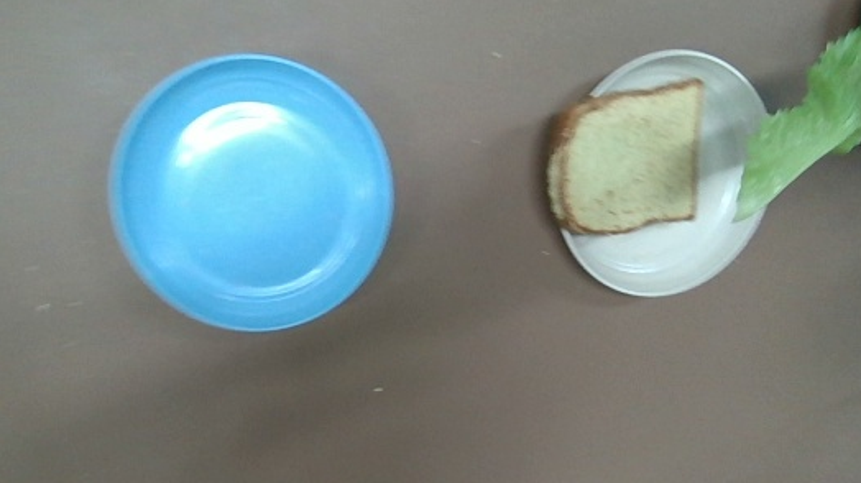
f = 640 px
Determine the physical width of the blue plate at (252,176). 0.202 m.
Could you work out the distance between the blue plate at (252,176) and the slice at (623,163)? 0.287 m.
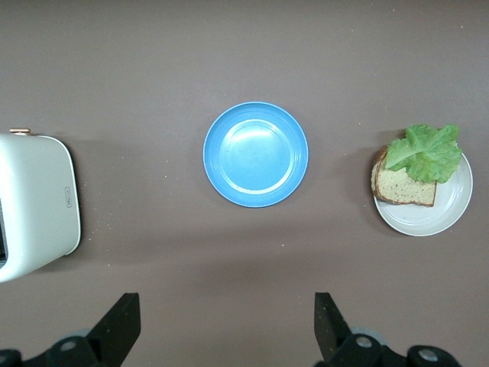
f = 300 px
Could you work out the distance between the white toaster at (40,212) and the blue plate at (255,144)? 0.379 m.
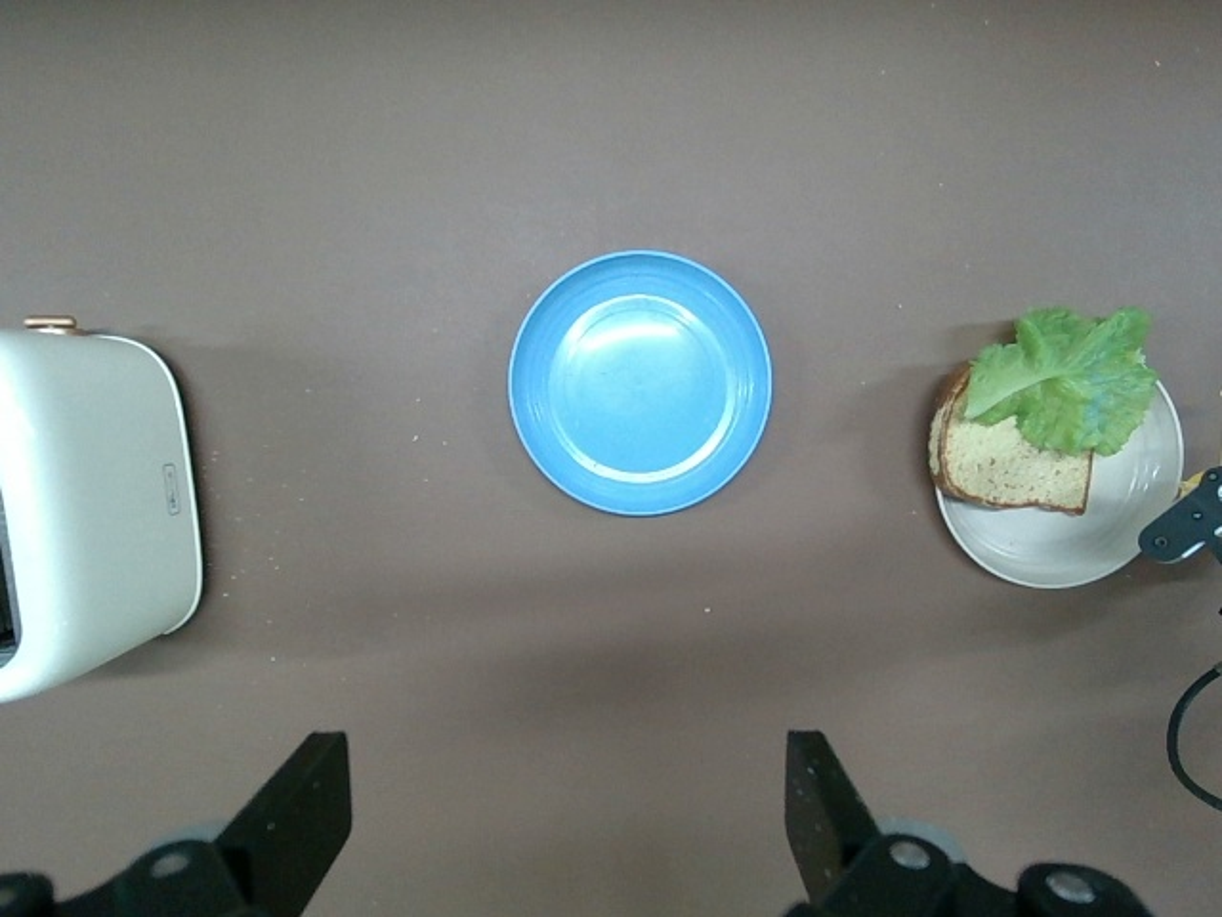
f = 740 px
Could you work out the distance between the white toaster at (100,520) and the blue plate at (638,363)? 0.376 m.
